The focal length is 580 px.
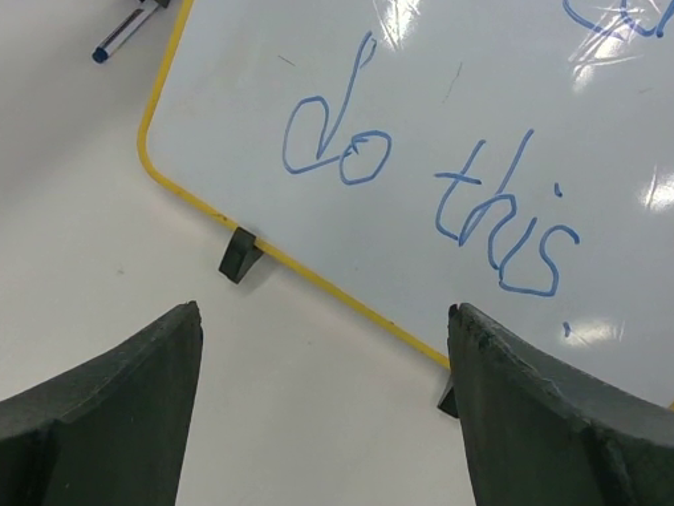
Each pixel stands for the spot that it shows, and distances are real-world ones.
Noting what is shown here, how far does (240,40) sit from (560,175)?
0.608 ft

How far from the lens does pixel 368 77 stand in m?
0.300

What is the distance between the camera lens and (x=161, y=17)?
0.465m

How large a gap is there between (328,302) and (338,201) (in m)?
0.077

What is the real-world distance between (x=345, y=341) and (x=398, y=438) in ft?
0.216

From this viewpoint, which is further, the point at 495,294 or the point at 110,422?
the point at 495,294

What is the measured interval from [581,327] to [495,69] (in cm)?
14.1

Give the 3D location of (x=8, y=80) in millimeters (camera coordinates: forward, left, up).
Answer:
(410, 238, 125)

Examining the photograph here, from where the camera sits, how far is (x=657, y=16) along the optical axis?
9.95 inches

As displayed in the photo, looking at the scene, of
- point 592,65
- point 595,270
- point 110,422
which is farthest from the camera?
point 595,270

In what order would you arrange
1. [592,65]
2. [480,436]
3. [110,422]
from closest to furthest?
[110,422]
[480,436]
[592,65]

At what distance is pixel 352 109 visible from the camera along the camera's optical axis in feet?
1.011

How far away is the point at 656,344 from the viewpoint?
0.965 ft

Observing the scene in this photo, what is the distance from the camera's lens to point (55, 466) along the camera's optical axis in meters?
0.069

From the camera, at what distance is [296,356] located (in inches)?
13.85

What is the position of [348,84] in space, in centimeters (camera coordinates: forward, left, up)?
(30.5, -0.6, 9.0)

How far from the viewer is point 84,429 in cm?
7.7

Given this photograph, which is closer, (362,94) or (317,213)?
(362,94)

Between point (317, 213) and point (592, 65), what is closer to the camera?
point (592, 65)

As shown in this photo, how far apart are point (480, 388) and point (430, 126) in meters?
0.205

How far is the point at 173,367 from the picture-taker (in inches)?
4.69

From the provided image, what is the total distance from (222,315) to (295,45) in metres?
0.165

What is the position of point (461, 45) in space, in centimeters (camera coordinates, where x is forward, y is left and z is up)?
(28.2, -6.1, 10.2)
